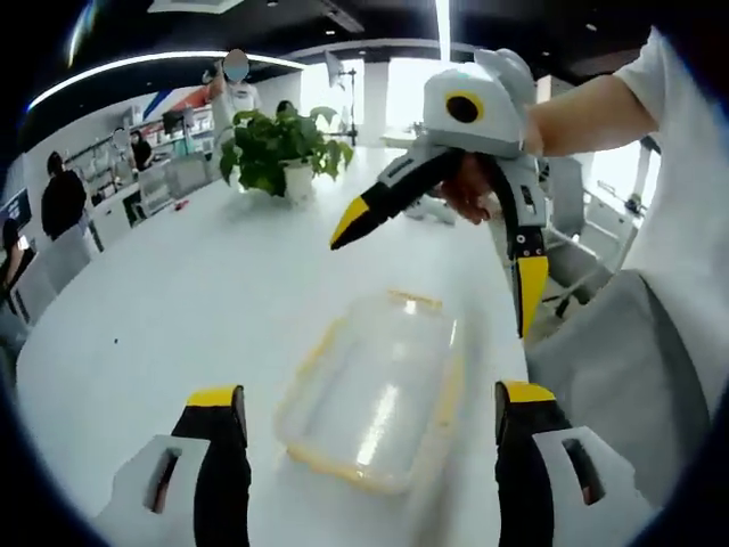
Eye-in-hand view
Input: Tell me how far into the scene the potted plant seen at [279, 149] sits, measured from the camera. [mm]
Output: Depth: 500 millimeters.
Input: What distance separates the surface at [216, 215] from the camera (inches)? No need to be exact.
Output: 23 inches.
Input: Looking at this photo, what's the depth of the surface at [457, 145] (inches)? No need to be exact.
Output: Looks like 6 inches.
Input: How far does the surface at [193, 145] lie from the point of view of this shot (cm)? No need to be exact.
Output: I'd estimate 263 centimeters.
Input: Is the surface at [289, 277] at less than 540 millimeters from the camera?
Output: yes
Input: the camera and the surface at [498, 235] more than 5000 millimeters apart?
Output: no
